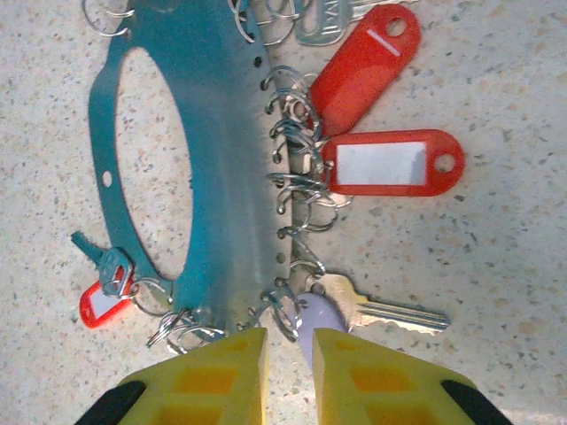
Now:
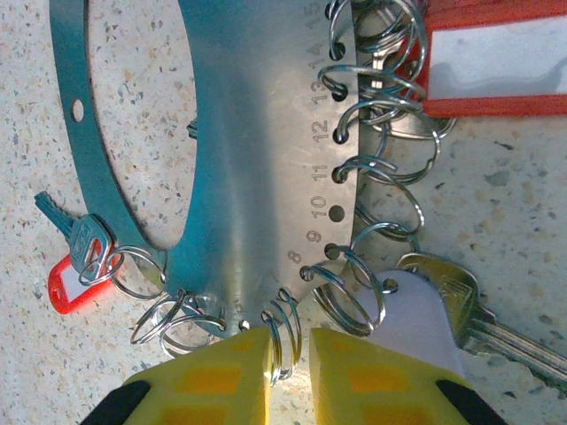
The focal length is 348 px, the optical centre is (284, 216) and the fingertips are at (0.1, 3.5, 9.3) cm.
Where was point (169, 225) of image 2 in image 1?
[175, 256]
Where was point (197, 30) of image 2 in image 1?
[187, 123]
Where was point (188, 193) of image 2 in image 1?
[187, 233]
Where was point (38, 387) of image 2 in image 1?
[74, 397]
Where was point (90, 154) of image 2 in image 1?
[115, 208]
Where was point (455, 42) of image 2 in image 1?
[351, 151]
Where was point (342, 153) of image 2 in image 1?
[282, 220]
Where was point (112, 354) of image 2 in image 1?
[135, 360]
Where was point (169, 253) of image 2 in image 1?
[175, 282]
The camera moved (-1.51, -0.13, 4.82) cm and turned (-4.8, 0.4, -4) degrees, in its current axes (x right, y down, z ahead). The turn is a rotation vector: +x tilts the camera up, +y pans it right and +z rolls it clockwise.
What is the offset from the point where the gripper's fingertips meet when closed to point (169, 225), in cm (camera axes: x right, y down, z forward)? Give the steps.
Match in image 1: (175, 256)
Lens distortion: small
With the camera's turn undone = (175, 256) rotated by (4.8, -0.4, 4) degrees = (171, 219)
Shift in y = 219 - 225 = -6 px, too small to triangulate
Depth by eye ≈ 12.2 cm
Right of the camera = (x - centre x) * depth / focal length = (169 - 284) * 12.2 / 348 = -4.0 cm
Down from the camera = (y - centre y) * depth / focal length = (225 - 216) * 12.2 / 348 = 0.3 cm
Offset = (right, down, depth) - fingertips = (-4.0, 0.3, 12.2) - (0.1, 3.5, 9.3) = (-4.1, -3.2, 2.9) cm
Is that point where the fingertips would close? no
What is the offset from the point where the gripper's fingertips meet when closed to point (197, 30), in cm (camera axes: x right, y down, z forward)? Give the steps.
Match in image 1: (187, 123)
Lens distortion: small
With the camera's turn undone = (187, 123) rotated by (4.8, -0.4, 4) degrees = (190, 84)
Shift in y = 84 - 30 = 54 px
Pixels from centre = 84 - 216 = -132 px
Depth = (focal length * move down - pixels from centre * move ahead) / shift = (348 * (-0.13) - (-132) * 4.82) / 54 = (-45.24 - (-636.24)) / 54 = 591 / 54 = 10.9 cm
Right of the camera = (x - centre x) * depth / focal length = (197 - 284) * 10.9 / 348 = -2.7 cm
Down from the camera = (y - centre y) * depth / focal length = (30 - 216) * 10.9 / 348 = -5.8 cm
Offset = (right, down, depth) - fingertips = (-2.7, -5.8, 10.9) - (0.1, 3.5, 9.3) = (-2.8, -9.3, 1.6) cm
Is that point where the fingertips would close? no
